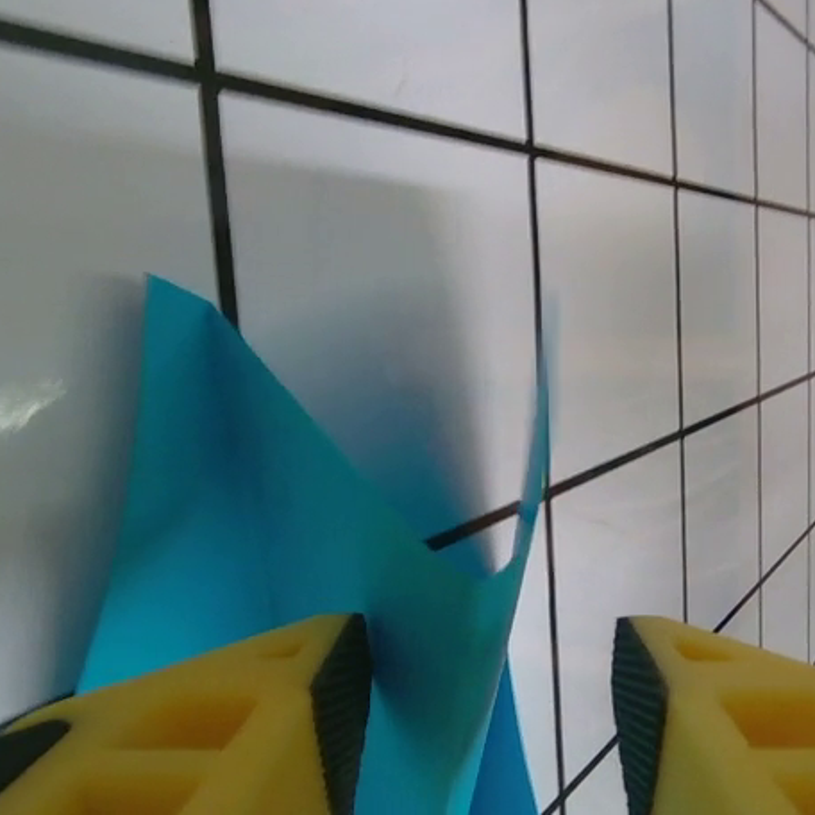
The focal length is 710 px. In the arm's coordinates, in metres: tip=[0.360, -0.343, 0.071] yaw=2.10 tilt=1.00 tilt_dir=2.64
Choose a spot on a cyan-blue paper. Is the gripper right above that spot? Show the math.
Cyan-blue paper: at (252, 533)
Where the gripper would land: (454, 637)
Error right in the image ≈ 0.003 m
Error up in the image ≈ 0.007 m
Image right, in the arm's axes = (cos(yaw), sin(yaw)) = (cos(2.10), sin(2.10)) = (-0.505, 0.863)
Image up, in the arm's axes = (-sin(yaw), cos(yaw)) = (-0.863, -0.505)
Move = error right × image right + error up × image up = 0.003 × (-0.505, 0.863) + 0.007 × (-0.863, -0.505) = (-0.008, -0.001) m
Goal = tip + move = (0.360, -0.343) + (-0.008, -0.001) = (0.352, -0.344) m
Length of the move = √((-0.008)² + (-0.001)²) = 0.008 m
Lined up (within 0.02 m)? 0.008 < 0.02, so yes
